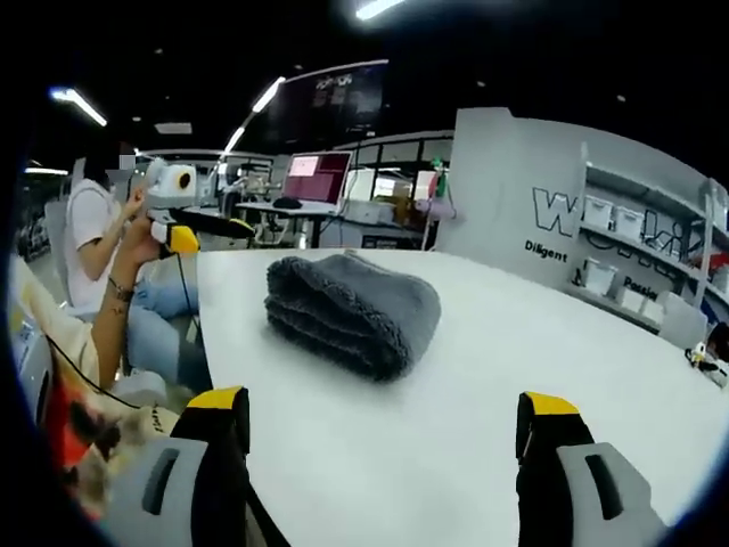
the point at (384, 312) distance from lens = 20.2 cm
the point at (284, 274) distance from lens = 23.0 cm
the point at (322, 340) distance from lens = 23.0 cm
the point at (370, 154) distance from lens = 458.2 cm
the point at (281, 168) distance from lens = 550.9 cm
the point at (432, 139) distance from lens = 357.2 cm
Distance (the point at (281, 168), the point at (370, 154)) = 260.2 cm
